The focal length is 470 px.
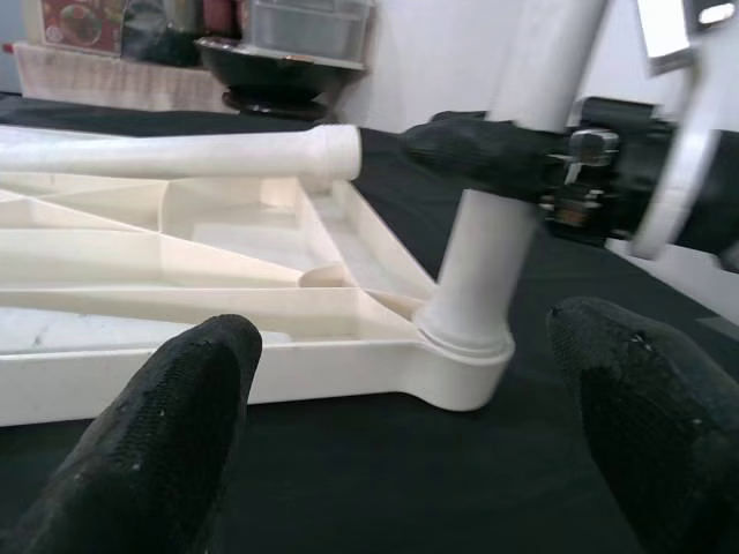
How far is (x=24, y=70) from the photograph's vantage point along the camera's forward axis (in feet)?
3.413

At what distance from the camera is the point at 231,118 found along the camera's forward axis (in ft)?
2.221

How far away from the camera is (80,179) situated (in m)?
0.323

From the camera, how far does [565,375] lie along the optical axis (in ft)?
0.310

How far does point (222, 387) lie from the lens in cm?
7.6

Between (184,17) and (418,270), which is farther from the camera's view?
(184,17)

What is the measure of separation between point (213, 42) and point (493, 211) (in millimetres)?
976

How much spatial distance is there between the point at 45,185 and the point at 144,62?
0.977m

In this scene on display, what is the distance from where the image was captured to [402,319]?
249 mm

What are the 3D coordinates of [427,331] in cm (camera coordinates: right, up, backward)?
(2.6, -2.7, -24.3)

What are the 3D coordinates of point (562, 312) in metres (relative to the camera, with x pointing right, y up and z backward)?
(0.038, -0.007, -0.095)

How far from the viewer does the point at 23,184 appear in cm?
31.4

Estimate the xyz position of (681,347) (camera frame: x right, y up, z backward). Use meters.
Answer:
(0.044, -0.010, -0.068)

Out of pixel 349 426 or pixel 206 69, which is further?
pixel 206 69

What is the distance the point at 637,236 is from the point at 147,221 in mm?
319

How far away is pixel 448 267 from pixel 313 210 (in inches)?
6.48

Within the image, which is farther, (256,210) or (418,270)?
(256,210)

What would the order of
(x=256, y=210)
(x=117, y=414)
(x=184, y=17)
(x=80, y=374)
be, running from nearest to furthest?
(x=117, y=414)
(x=80, y=374)
(x=256, y=210)
(x=184, y=17)

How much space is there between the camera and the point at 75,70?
3.518 ft

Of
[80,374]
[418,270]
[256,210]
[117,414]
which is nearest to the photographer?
[117,414]

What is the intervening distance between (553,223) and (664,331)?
0.423 ft

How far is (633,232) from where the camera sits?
0.178 m

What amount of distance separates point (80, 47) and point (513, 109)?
1250mm
